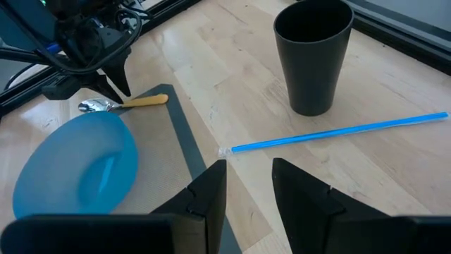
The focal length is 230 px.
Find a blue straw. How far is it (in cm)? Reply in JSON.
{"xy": [440, 116], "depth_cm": 26.2}
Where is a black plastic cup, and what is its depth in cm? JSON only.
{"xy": [313, 23], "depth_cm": 26.5}
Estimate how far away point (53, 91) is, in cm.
31.6
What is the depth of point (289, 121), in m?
0.321
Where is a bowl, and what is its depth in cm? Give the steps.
Position in the image: (77, 176)
Opposite edges: (24, 167), (138, 160)
Apparent size = sqrt((138 - 24)^2 + (167 - 160)^2) = 114 px
Real size ≈ 16.7 cm
Distance = focal length * real size / apparent size = 230 * 16.7 / 114 = 33.7 cm
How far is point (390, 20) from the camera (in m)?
0.343
